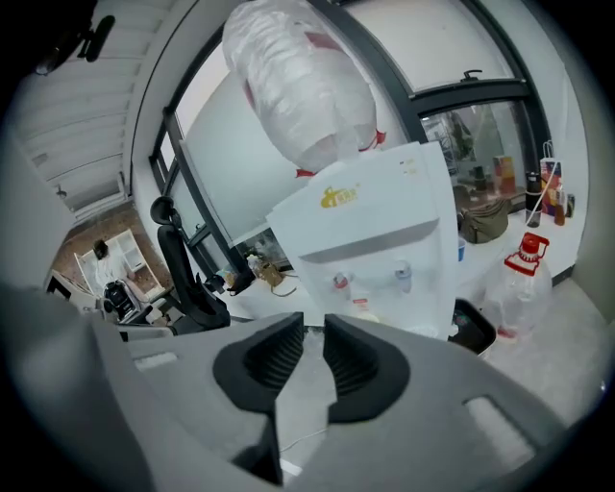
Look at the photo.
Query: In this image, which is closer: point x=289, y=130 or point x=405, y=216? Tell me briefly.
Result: Looks like point x=405, y=216.
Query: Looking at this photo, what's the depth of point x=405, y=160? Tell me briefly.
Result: Somewhere near 0.147 m.
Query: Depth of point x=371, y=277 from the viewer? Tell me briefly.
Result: Somewhere near 0.280 m.
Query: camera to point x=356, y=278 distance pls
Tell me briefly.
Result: Roughly 0.296 m from the viewpoint.
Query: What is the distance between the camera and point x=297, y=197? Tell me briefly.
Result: Its depth is about 0.224 m.
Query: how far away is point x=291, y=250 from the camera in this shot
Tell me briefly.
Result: Close to 0.283 m.
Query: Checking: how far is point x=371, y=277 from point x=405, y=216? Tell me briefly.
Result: That's roughly 0.148 m.
